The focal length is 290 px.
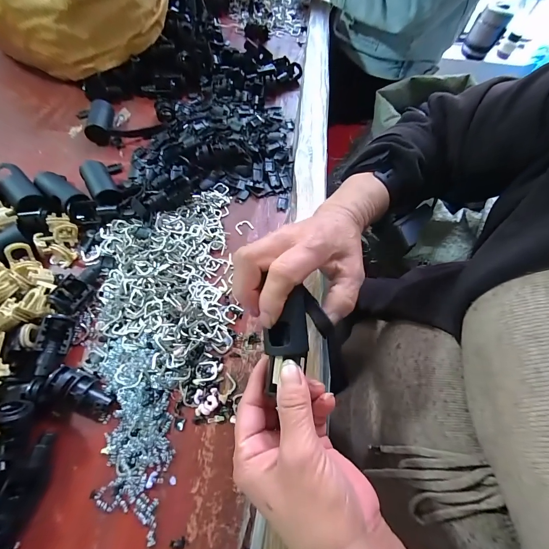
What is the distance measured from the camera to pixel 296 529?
14.4 cm

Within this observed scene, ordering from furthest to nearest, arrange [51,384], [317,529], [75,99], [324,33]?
[324,33], [75,99], [51,384], [317,529]

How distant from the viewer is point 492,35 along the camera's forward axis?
1547 millimetres

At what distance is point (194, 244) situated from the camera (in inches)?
12.94

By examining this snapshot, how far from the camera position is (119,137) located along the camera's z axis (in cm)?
41.9

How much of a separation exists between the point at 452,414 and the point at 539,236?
137 millimetres

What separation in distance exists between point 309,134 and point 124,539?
483 millimetres

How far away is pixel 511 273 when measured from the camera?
171mm

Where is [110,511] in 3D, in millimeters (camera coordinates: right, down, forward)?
(-120, 173, 216)

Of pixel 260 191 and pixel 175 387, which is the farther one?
pixel 260 191

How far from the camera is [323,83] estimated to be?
1.647ft

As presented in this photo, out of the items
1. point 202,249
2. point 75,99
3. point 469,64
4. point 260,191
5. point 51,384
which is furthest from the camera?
point 469,64

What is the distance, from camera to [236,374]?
271 mm

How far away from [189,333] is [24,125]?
17.18 inches

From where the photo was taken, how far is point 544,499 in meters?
0.13

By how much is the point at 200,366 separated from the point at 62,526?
142 mm

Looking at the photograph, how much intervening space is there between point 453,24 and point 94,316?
0.84 meters

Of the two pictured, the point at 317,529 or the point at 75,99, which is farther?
the point at 75,99

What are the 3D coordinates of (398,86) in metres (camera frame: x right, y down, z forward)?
(0.232, -0.354, 0.551)

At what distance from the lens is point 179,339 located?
0.27 meters

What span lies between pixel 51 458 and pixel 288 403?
0.667 feet

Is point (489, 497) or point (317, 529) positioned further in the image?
point (489, 497)

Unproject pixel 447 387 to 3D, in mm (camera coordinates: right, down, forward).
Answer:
(133, 87, 228)
